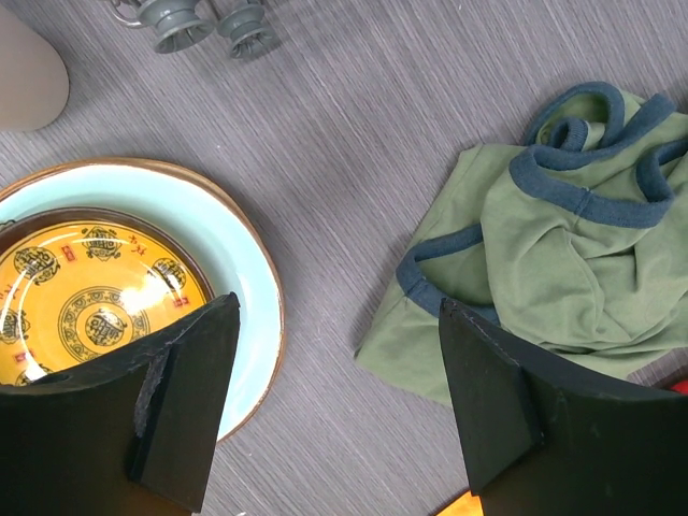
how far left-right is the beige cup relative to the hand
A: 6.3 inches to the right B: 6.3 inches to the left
B

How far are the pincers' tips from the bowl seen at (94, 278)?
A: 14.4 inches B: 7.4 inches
B

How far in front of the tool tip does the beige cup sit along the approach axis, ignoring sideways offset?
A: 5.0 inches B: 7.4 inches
A

